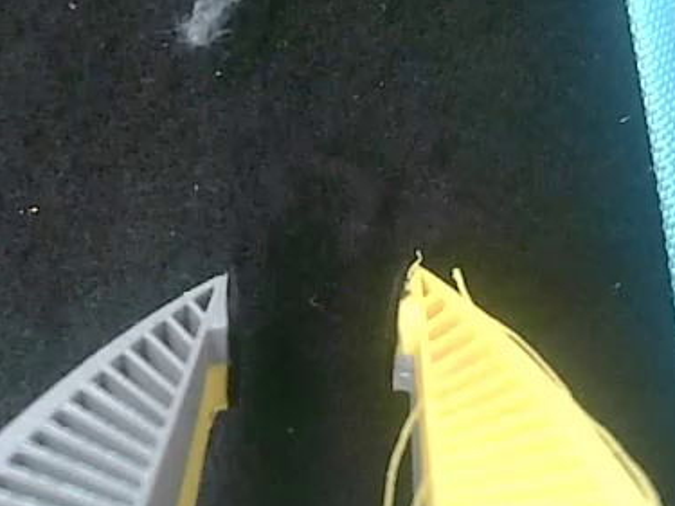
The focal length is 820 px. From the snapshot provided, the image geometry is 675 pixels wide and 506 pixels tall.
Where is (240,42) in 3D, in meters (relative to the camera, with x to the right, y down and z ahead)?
(-0.017, -0.038, 0.144)

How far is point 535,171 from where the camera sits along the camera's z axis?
144 mm

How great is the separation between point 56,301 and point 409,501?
2.73 inches

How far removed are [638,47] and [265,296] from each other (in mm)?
78

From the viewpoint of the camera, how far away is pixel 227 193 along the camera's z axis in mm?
143

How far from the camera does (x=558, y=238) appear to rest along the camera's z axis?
0.471 ft

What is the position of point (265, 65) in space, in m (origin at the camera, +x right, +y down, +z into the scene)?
(-0.013, -0.033, 0.144)

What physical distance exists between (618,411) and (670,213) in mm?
35

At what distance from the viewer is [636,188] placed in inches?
5.66

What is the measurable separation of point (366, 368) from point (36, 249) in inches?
2.41

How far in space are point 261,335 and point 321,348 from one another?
0.034 feet

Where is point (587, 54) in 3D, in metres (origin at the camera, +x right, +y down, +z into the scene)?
(0.044, -0.035, 0.144)

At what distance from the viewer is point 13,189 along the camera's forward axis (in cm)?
14.3

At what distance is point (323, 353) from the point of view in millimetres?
143

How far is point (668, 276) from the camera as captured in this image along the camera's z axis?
14.4 cm

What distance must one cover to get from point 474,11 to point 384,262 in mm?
48

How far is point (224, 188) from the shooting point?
0.471 feet

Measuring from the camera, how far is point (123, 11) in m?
0.144
